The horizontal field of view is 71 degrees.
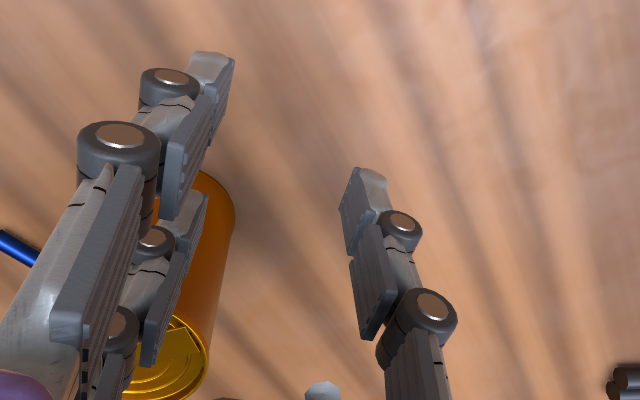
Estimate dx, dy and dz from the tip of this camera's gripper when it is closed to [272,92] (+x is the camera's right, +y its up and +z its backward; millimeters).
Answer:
(-10, 52, -64)

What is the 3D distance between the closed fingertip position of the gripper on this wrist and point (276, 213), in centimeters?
10.0

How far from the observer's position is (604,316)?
12.27 inches

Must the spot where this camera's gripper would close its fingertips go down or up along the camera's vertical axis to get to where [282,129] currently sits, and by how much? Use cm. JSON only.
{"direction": "up", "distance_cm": 3.6}

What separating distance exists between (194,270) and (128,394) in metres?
0.056

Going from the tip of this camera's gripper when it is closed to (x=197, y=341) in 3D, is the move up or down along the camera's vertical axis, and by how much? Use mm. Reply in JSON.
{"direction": "down", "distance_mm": 52}

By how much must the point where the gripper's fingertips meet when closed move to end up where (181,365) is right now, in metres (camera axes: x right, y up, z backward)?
(-0.040, -0.063, -0.018)

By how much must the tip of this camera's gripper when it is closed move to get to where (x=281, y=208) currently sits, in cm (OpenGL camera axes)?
(-0.8, -0.4, -9.8)

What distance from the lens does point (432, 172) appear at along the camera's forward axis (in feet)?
0.805

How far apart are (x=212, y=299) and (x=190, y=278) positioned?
1.6 cm

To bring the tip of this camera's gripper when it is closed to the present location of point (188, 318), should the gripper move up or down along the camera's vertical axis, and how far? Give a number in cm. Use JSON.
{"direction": "down", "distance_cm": 4.1}

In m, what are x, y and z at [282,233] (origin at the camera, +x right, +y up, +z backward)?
(-0.022, -0.019, -0.260)

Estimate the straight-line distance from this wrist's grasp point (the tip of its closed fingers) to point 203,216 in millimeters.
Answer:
37

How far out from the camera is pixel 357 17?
203mm

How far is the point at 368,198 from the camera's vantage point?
0.152 meters

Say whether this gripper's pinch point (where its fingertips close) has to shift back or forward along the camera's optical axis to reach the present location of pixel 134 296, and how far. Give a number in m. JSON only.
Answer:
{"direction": "back", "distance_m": 0.028}

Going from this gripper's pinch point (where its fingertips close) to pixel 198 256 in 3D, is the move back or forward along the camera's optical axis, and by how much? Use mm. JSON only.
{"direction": "forward", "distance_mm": 33}

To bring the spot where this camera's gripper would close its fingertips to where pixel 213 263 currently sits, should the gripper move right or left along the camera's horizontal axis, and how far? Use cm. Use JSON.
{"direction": "left", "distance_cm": 3.3}

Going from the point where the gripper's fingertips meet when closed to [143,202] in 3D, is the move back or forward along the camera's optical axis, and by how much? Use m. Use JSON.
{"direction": "back", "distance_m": 0.064}

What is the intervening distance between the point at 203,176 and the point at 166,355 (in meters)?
0.098
